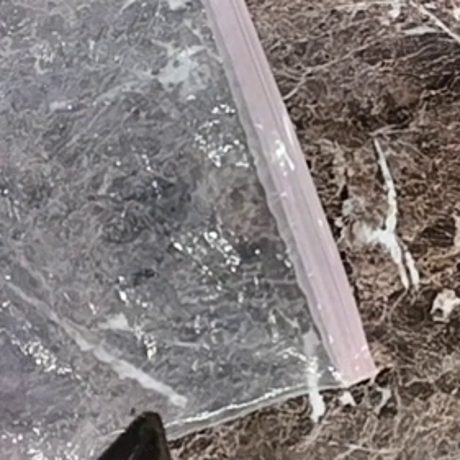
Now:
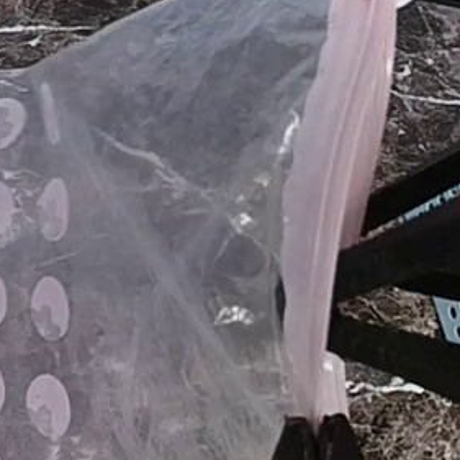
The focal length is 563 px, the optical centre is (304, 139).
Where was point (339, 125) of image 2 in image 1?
moved
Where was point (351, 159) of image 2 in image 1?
moved
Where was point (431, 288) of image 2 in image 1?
moved
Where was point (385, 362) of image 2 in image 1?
moved
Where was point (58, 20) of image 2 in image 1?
out of view
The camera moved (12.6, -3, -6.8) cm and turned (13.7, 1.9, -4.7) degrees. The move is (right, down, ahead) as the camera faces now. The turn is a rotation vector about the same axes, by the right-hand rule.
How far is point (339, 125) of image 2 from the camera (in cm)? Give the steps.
Match in image 1: it moved, so can't triangulate
Depth by eye ≈ 10.8 cm
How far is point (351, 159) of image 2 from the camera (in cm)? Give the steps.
Match in image 1: it moved, so can't triangulate
Depth by eye ≈ 10.8 cm
